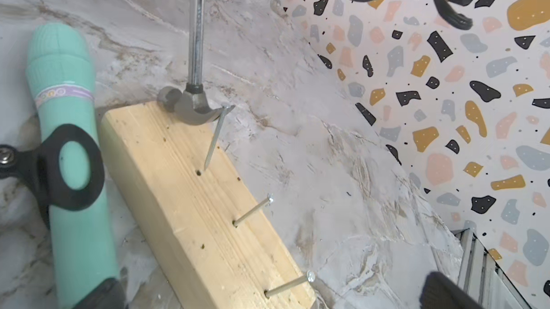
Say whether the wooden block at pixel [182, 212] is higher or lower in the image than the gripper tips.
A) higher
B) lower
A

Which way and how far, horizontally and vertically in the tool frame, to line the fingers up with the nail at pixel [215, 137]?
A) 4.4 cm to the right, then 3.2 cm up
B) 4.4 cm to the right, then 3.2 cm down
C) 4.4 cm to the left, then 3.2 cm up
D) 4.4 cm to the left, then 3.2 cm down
D

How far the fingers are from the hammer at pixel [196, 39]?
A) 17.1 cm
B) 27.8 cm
A

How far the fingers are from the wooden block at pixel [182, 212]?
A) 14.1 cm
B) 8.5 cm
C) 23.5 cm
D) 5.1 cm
A

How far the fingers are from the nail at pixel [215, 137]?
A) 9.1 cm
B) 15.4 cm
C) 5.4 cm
B

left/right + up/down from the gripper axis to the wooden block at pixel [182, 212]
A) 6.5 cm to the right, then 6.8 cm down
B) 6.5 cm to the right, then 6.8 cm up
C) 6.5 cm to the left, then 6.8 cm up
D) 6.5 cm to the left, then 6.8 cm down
D

